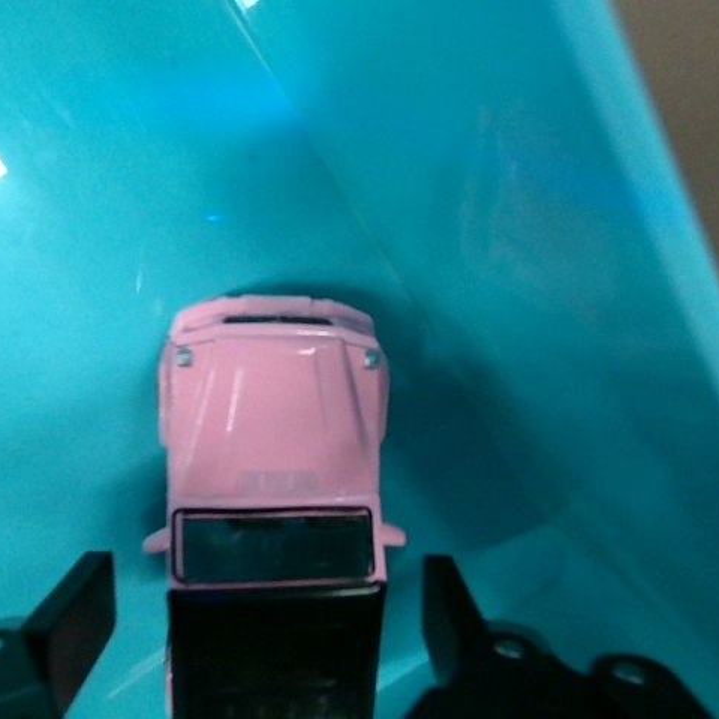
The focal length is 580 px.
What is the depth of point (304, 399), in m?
0.131
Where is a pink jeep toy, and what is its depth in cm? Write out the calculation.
Pixel: (274, 435)
Endpoints: (167, 507), (379, 507)
Size in pixels = 379 - 167 = 212 px
Real size ~ 4.8 cm
Distance from the camera = focal length * real size / size in pixels = 580 * 4.8 / 212 = 13.1 cm
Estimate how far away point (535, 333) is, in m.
0.113
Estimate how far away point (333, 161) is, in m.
0.141
